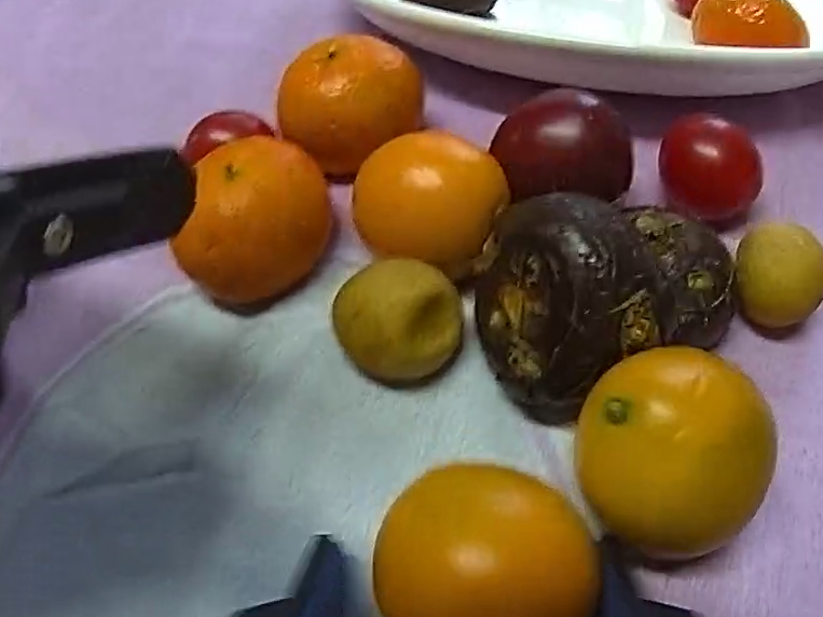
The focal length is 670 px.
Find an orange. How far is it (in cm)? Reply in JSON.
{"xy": [485, 562], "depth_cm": 9.7}
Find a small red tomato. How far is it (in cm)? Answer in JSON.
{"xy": [708, 163], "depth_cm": 16.5}
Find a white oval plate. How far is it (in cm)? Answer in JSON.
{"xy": [587, 12], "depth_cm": 24.5}
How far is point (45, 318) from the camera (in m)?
0.172
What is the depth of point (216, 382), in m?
0.155
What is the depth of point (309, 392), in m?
0.153
